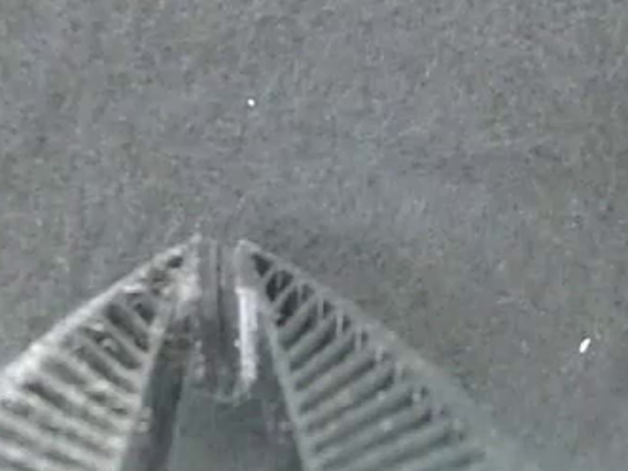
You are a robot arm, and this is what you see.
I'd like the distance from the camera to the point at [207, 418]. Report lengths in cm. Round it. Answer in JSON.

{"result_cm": 14}

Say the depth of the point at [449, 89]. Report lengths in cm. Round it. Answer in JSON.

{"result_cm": 14}

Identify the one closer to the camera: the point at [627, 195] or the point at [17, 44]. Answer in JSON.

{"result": "point at [17, 44]"}

